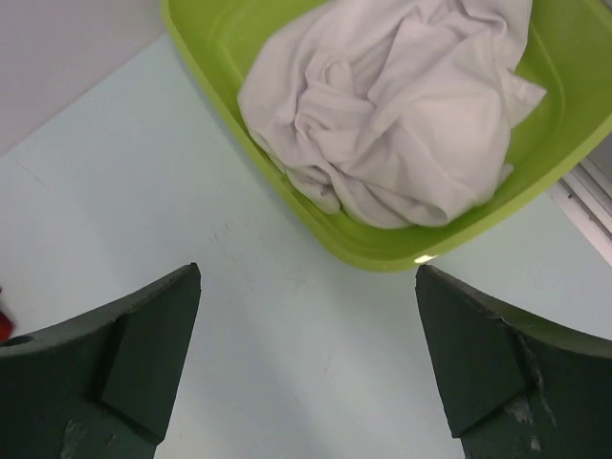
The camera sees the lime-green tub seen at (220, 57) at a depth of 37 cm.
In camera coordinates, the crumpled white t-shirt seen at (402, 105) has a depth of 29 cm.
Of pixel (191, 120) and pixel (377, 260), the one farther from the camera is pixel (191, 120).
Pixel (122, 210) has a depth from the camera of 39 cm.
